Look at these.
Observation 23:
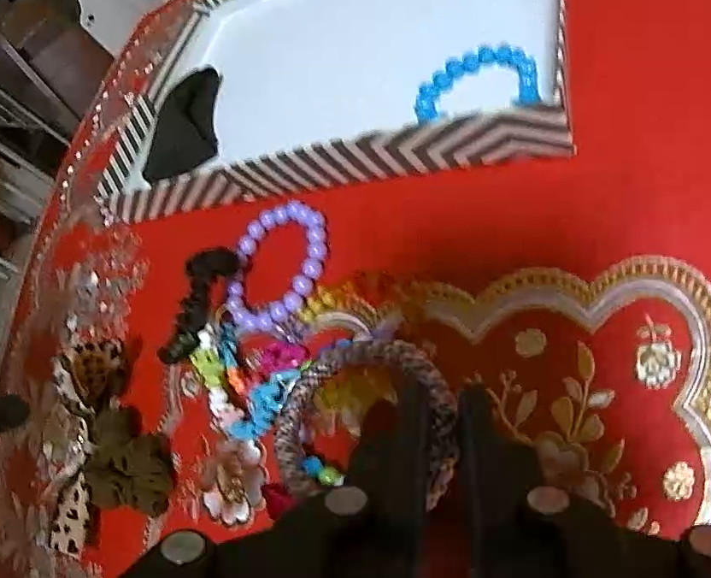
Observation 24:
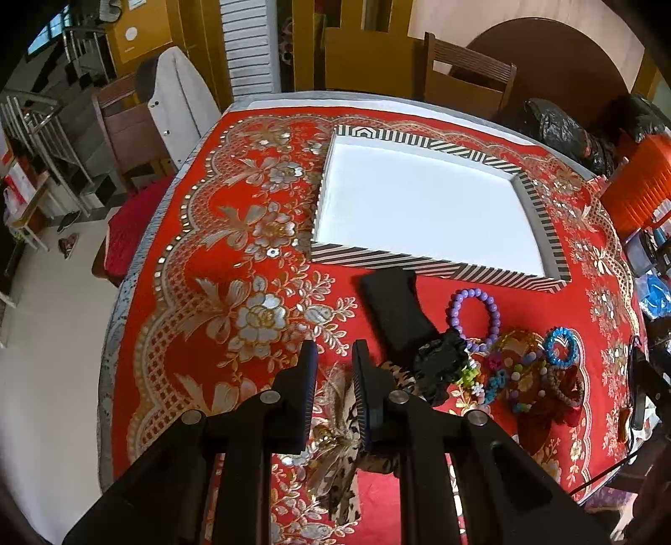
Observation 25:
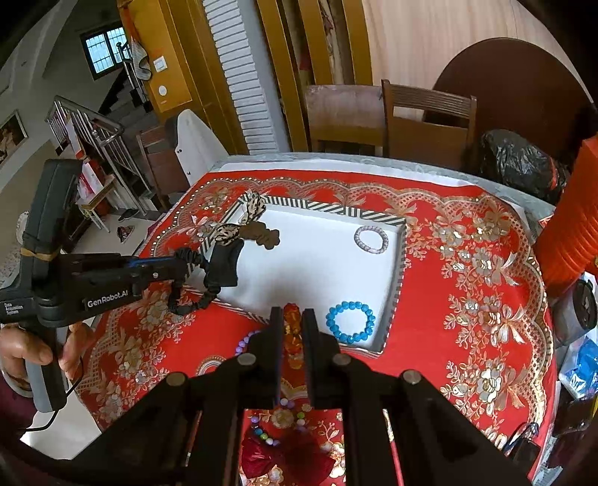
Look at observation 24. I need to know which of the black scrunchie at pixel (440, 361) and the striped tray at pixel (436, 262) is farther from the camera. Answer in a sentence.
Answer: From the camera's viewpoint, the farther of the black scrunchie at pixel (440, 361) and the striped tray at pixel (436, 262) is the striped tray.
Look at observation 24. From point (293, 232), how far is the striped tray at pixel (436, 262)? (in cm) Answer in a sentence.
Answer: The segment joining point (293, 232) and the striped tray at pixel (436, 262) has a length of 15.5 centimetres.
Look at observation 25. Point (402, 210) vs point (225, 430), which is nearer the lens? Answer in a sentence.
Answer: Of point (402, 210) and point (225, 430), the lower depth value goes to point (225, 430).
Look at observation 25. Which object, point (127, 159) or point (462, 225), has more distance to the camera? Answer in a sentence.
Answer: Comparing how far point (127, 159) and point (462, 225) are from the camera, the farther is point (127, 159).
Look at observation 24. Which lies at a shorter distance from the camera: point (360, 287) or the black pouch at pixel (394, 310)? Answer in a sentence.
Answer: Between point (360, 287) and the black pouch at pixel (394, 310), the one closer to the camera is the black pouch at pixel (394, 310).
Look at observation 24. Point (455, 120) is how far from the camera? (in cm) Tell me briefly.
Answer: Point (455, 120) has a depth from the camera of 45.8 centimetres.
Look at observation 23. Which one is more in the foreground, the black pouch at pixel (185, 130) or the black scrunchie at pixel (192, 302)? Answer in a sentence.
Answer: For the black pouch at pixel (185, 130) versus the black scrunchie at pixel (192, 302), closer to the camera is the black scrunchie.
